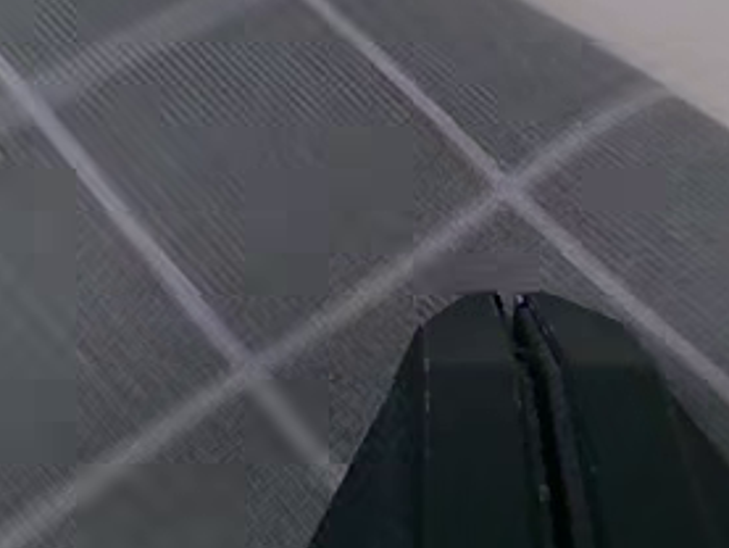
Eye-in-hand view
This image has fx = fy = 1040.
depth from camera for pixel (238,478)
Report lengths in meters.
0.097

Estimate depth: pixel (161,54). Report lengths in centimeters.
12.6

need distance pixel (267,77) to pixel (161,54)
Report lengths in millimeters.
14

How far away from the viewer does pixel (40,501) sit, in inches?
3.8

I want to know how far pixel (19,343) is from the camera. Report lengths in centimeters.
10.5

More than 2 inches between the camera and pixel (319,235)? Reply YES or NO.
YES

